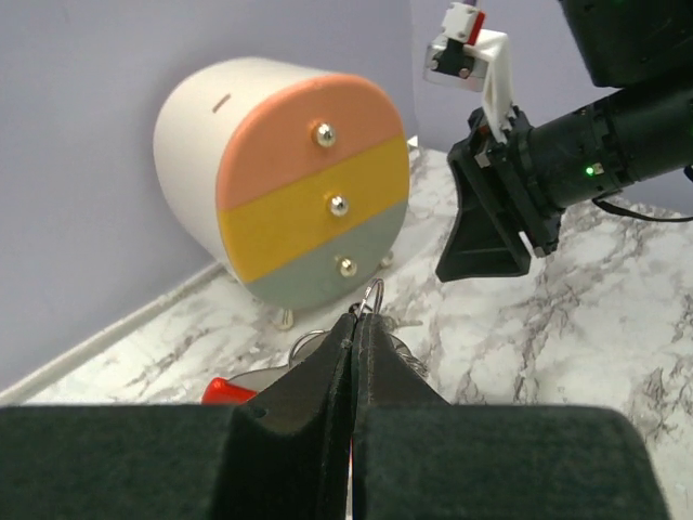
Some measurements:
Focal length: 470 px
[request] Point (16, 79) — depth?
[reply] 43.3cm
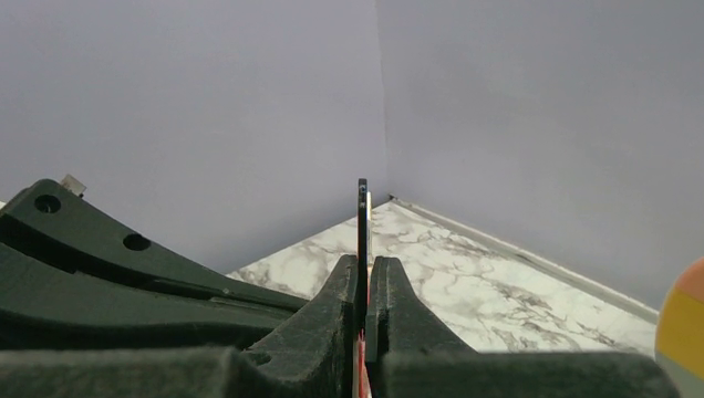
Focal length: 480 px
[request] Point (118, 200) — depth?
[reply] 73.5cm
